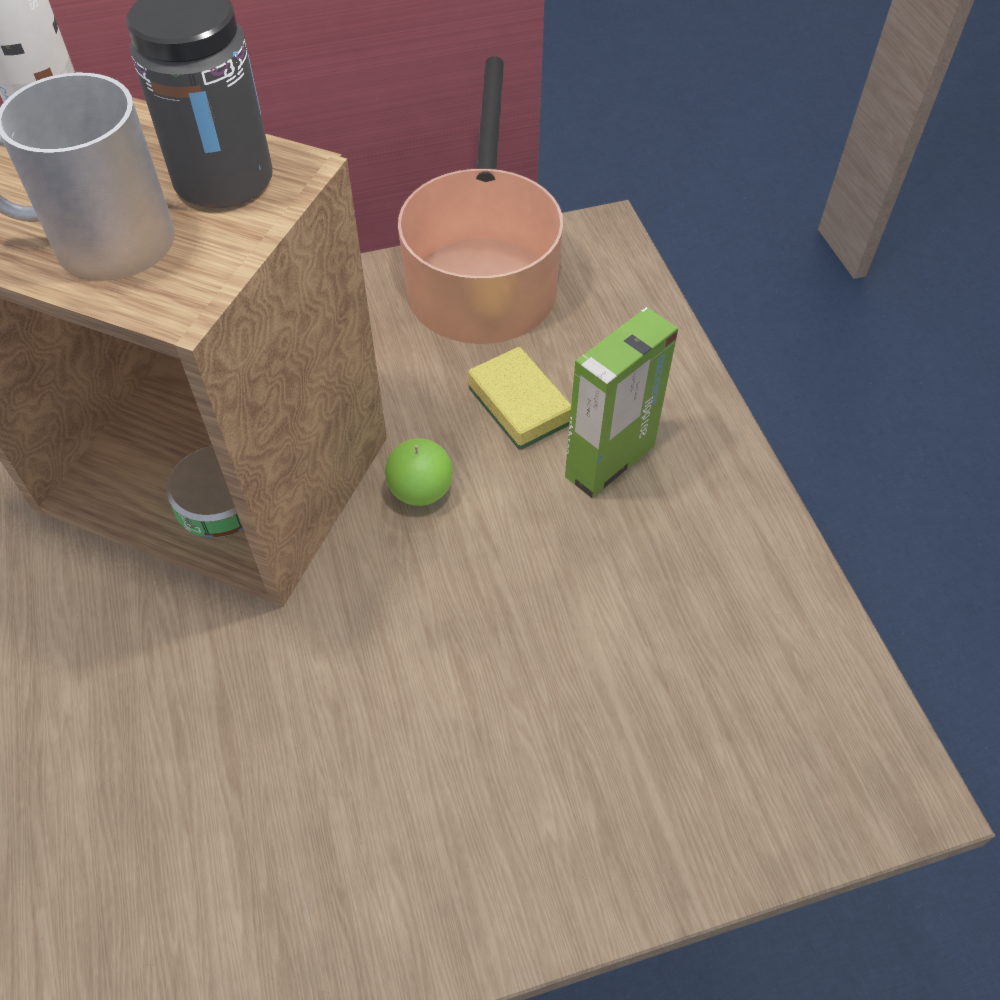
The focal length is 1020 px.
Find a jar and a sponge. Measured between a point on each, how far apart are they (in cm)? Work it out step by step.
Jar: pixel (201, 99), depth ≈ 63.7 cm
Sponge: pixel (519, 397), depth ≈ 100.3 cm
Difference in the image plane ≈ 25.4 cm
Depth difference = 100.3 - 63.7 = 36.6 cm
Straight-line distance = sqrt(difference in the image plane^2 + depth difference^2) = sqrt(25.4^2 + 36.6^2) = 44.6 cm
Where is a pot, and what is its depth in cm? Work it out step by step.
Pixel: (481, 242)
Edges: (400, 212), (548, 192)
Span in the image = sqrt((548 - 400)^2 + (212 - 192)^2) = 149 px
True span ≈ 15.9 cm
Depth = focal length * true span / span in the image = 1020 * 15.9 / 149 = 108.8 cm
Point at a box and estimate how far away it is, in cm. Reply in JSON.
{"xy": [618, 400], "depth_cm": 87.1}
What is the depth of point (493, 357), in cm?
107.1
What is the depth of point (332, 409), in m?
0.862
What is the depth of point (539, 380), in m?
1.016
